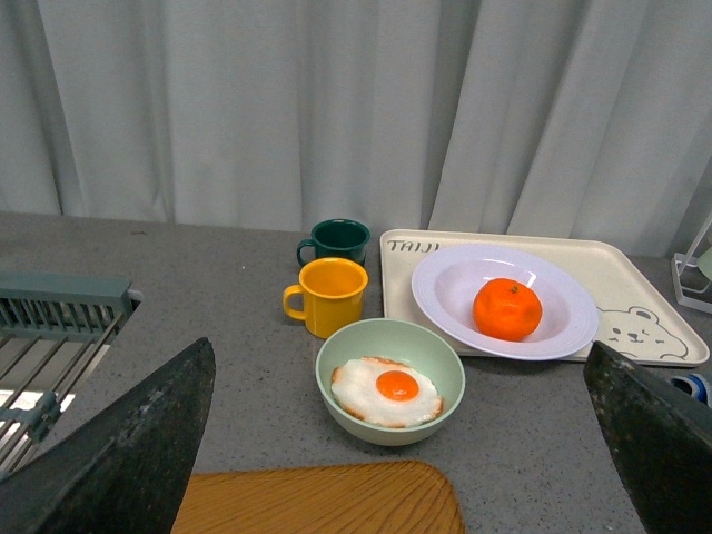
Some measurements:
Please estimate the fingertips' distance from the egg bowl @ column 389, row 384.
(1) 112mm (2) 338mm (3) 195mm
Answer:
2
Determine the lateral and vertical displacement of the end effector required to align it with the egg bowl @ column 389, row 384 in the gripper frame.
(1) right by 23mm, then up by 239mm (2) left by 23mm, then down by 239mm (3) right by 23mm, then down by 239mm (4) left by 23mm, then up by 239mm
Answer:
3
